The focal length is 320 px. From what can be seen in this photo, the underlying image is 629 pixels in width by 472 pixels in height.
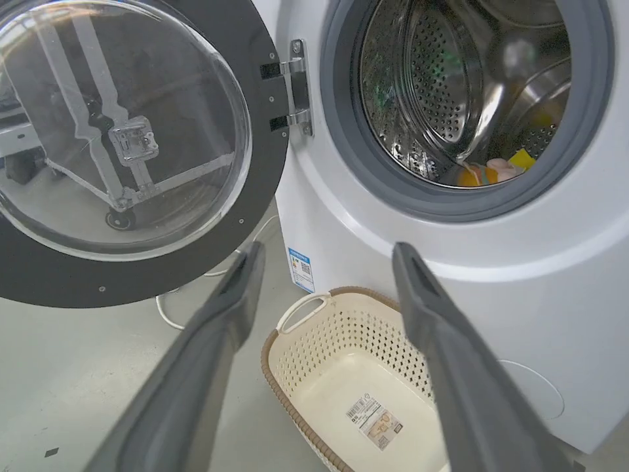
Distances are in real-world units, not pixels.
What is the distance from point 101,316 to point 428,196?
0.847 meters

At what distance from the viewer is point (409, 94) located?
755 mm

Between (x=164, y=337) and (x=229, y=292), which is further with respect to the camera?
(x=164, y=337)

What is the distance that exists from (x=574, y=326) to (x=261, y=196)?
18.01 inches

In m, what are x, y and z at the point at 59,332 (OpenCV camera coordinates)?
(-0.641, 0.244, 0.803)

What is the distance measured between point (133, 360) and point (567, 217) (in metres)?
0.820

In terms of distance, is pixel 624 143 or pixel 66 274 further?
pixel 66 274

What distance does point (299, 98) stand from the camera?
0.507 meters

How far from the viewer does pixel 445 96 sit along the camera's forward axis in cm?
72.1

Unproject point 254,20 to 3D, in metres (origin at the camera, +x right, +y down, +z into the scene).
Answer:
(-0.078, -0.282, 0.416)

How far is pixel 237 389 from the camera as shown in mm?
616

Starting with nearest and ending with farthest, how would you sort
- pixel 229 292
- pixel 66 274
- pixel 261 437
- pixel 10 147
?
1. pixel 229 292
2. pixel 10 147
3. pixel 66 274
4. pixel 261 437

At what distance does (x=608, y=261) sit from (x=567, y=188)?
82 mm

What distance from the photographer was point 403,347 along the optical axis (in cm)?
56.4

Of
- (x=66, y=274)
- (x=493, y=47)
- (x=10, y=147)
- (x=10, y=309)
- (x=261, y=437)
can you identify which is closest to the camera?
(x=10, y=147)

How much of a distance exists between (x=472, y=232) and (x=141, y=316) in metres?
0.790

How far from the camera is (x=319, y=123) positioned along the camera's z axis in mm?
519

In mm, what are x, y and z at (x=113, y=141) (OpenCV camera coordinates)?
(-240, -113, 384)

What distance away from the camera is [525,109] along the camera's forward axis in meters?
0.621

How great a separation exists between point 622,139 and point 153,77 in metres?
0.488

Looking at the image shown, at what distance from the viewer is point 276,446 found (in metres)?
0.523

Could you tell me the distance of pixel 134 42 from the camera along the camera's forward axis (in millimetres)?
352

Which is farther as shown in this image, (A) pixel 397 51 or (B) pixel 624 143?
(A) pixel 397 51
